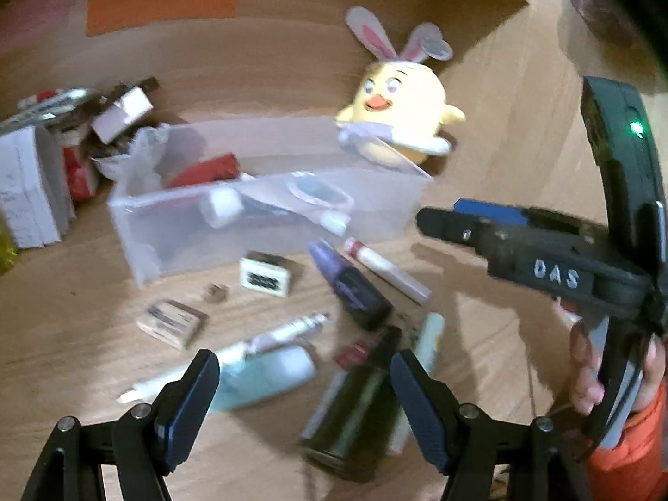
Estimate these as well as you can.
Question: If the tan wooden stamp block at x=171, y=321 and the dark green bottle at x=352, y=420 were slid sideways until both sat on one line of sight from the camera, which would block the view of the other, the dark green bottle at x=352, y=420 or the tan wooden stamp block at x=171, y=321?
A. the dark green bottle
B. the tan wooden stamp block
Answer: A. the dark green bottle

Question: A curtain is raised over the photo from its bottom edge. Which of the dark green bottle at x=352, y=420 or the purple-and-black marker-shaped tube at x=349, y=288 gets covered first?
A. the purple-and-black marker-shaped tube
B. the dark green bottle
Answer: B. the dark green bottle

Question: If the left and right halves of the photo were swapped, would the tan wooden stamp block at x=171, y=321 end up in the left half?
A. yes
B. no
Answer: B. no

Question: Someone named the side of the tan wooden stamp block at x=171, y=321 that the dark green bottle at x=352, y=420 is on and got it right. Which side did they name, right or left?
A. right
B. left
Answer: A. right

Question: Judging sizes from this photo as if everything were the same distance away, would you underestimate or overestimate the size of the tan wooden stamp block at x=171, y=321 relative to the dark green bottle at x=352, y=420?
A. underestimate
B. overestimate
Answer: A. underestimate

Question: With a gradient filter shading the lower part of the frame, which of the tan wooden stamp block at x=171, y=321 or the dark green bottle at x=352, y=420 receives heavier shading?
A. the dark green bottle
B. the tan wooden stamp block
Answer: A. the dark green bottle

